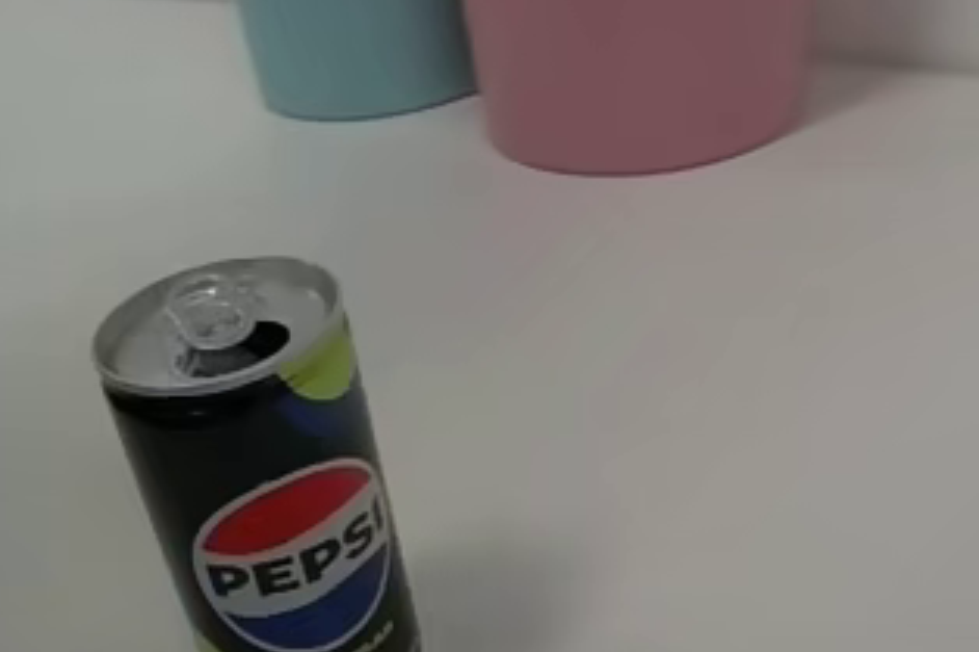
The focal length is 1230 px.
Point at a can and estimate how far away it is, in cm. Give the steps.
Pixel: (247, 425)
Endpoints: (158, 533), (377, 473)
Apparent span = sqrt((377 - 158)^2 + (533 - 473)^2) = 227 px
Actual span ≈ 4.8 cm
Distance = focal length * actual span / apparent span = 1230 * 4.8 / 227 = 26.0 cm
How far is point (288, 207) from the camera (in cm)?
54.9
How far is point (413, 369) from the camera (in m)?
0.419
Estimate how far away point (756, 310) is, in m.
0.414
